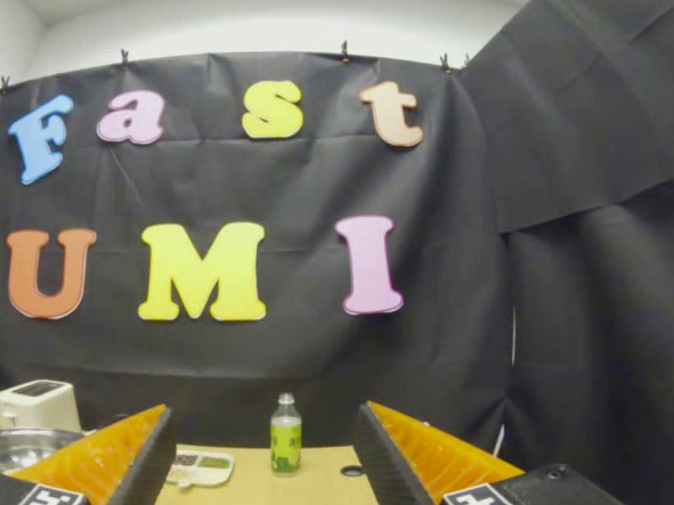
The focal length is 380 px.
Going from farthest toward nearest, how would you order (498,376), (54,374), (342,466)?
1. (498,376)
2. (54,374)
3. (342,466)

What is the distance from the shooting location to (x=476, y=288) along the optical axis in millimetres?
1058

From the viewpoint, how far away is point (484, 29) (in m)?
1.600

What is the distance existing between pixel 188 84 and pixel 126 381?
1135mm

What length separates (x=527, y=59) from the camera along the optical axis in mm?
939

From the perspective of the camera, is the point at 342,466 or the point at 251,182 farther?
the point at 251,182

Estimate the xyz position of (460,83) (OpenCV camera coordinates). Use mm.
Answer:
(536, -770, 1297)

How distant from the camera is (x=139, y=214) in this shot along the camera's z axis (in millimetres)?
961

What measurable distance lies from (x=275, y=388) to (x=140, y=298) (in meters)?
0.473

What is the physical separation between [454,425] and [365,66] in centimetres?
145.2

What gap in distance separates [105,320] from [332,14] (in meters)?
1.829

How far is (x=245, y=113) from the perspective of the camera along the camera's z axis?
44.59 inches

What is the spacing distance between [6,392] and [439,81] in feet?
5.828

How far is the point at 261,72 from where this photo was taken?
1.193 meters

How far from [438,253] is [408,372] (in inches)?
15.82

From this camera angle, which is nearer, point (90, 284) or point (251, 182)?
point (90, 284)

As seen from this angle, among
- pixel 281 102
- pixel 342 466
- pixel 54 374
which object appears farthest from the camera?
pixel 281 102

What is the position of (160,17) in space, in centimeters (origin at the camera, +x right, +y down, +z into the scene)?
(-76.7, -133.4, 128.5)

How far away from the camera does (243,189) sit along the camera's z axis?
1057mm

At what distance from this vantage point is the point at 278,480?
0.596 meters

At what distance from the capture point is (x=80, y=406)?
2.489 feet

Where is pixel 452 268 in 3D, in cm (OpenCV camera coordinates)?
(35.1, 5.1, 107.3)

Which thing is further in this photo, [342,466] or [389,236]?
[389,236]
